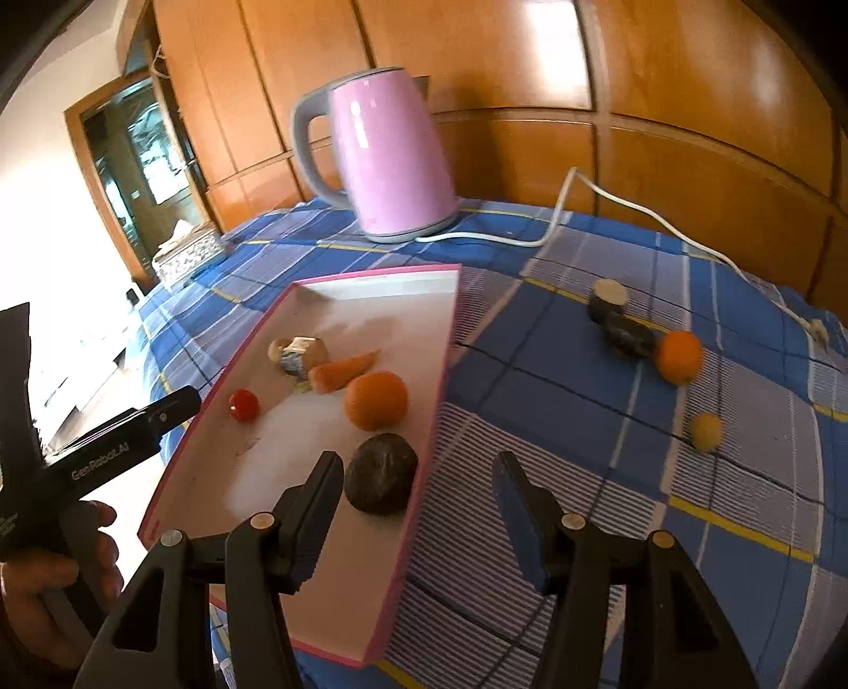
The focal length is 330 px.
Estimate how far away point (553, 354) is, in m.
0.231
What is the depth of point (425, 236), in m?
0.407
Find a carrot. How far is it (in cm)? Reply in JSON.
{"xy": [344, 371], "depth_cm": 23.8}
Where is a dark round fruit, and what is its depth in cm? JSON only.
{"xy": [381, 479], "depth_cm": 15.8}
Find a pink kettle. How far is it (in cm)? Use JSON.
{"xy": [389, 158], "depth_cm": 33.6}
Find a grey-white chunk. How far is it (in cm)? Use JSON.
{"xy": [300, 355], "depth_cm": 23.2}
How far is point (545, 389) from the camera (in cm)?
21.1
